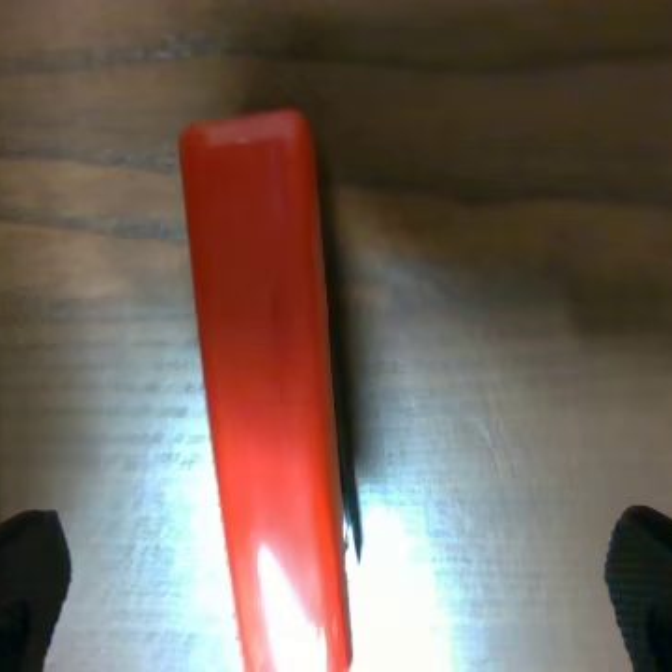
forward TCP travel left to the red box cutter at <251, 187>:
3 centimeters
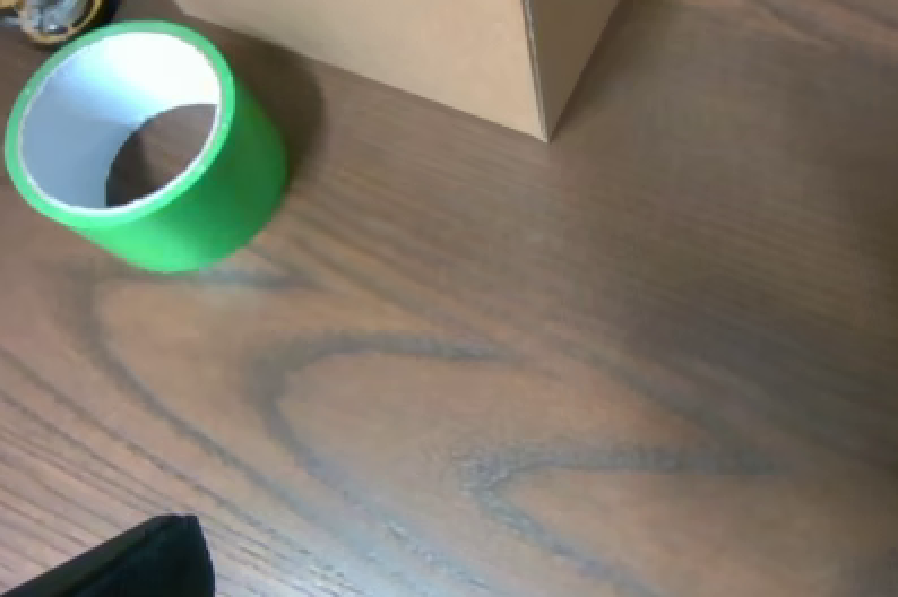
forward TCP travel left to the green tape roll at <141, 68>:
24 centimeters
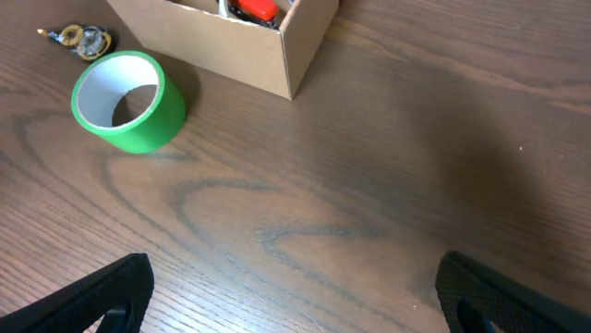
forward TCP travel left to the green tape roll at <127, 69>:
24 centimeters
